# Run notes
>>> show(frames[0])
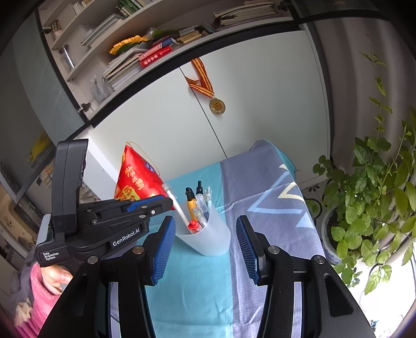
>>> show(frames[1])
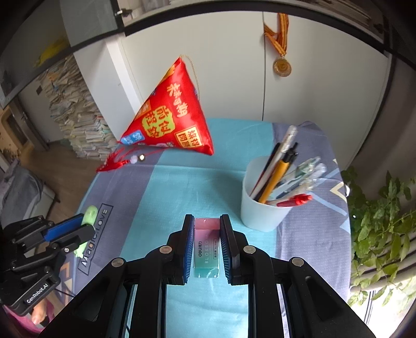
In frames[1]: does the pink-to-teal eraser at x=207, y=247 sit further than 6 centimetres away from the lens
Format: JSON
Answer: {"result": true}
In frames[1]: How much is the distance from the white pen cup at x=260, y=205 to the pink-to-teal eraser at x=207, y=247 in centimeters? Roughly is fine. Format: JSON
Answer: {"result_cm": 8}
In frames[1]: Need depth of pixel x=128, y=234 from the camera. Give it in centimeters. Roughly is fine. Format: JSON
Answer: {"result_cm": 25}
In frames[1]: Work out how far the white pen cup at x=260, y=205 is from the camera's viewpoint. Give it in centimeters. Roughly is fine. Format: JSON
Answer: {"result_cm": 16}
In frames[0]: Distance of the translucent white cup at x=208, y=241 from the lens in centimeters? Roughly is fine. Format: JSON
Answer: {"result_cm": 23}
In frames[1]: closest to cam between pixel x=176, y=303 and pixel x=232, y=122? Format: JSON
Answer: {"result": "pixel x=176, y=303"}
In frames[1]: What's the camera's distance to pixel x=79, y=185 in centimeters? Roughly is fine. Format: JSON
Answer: {"result_cm": 110}
